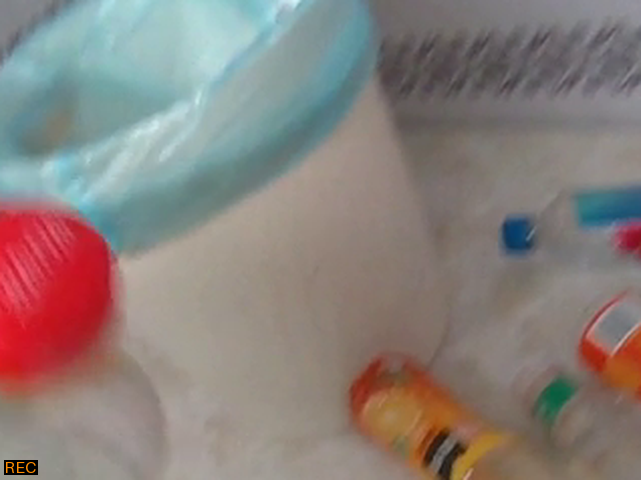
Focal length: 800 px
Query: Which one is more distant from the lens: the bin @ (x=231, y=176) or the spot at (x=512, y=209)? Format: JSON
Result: {"answer": "spot at (x=512, y=209)"}
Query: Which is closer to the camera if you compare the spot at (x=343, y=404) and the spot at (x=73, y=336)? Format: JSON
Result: {"answer": "spot at (x=73, y=336)"}
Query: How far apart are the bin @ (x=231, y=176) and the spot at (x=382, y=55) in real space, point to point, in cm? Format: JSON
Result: {"answer_cm": 43.5}
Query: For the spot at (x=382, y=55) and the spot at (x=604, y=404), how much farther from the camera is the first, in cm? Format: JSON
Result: {"answer_cm": 34.9}
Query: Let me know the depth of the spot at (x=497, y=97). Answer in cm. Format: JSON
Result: {"answer_cm": 78.9}
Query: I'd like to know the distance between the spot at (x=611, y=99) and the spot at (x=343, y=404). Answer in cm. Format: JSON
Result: {"answer_cm": 38.0}
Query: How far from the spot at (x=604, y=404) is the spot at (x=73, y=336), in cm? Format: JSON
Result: {"answer_cm": 41.8}
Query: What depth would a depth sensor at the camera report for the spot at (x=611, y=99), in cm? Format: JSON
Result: {"answer_cm": 72.0}
